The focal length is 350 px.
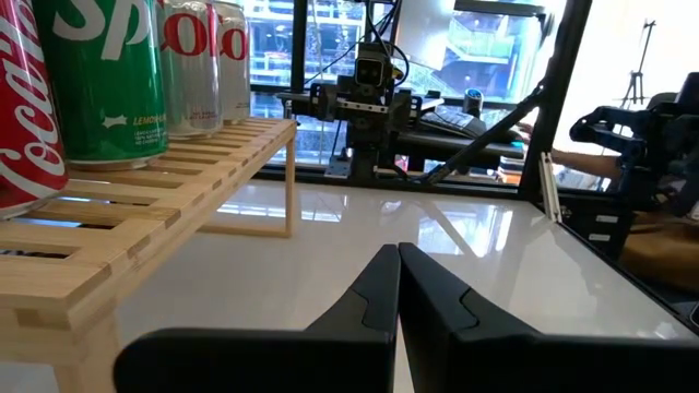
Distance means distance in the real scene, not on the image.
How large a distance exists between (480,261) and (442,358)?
1.554 ft

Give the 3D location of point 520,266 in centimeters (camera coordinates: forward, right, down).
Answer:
(49.7, 23.7, 9.4)

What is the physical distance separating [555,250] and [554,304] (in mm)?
167

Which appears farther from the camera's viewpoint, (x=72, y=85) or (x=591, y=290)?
(x=591, y=290)

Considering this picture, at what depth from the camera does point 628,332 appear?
37.8 cm

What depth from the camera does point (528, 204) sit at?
0.76 m

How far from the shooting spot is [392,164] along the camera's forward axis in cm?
80.7

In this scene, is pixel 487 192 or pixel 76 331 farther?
pixel 487 192

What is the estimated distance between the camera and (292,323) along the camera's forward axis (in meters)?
0.35

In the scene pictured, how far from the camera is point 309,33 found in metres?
1.11

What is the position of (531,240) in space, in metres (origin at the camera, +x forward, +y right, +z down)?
(0.580, 0.295, 0.067)

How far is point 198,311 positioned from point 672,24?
10.016 feet

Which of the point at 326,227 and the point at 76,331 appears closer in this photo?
the point at 76,331

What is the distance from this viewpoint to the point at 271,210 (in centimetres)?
61.3

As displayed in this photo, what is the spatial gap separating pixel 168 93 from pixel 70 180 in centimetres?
12.2

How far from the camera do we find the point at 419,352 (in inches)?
2.96

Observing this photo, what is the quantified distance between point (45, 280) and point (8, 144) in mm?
66

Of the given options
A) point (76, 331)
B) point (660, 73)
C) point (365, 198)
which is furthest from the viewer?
point (660, 73)

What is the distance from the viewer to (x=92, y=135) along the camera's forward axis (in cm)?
19.8

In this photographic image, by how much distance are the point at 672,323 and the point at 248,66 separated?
0.56 m

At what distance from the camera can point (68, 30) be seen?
0.18m

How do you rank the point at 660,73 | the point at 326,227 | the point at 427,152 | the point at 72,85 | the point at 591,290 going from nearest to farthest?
the point at 72,85
the point at 591,290
the point at 326,227
the point at 427,152
the point at 660,73

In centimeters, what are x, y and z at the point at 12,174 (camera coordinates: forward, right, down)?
(13.7, -13.3, -1.0)
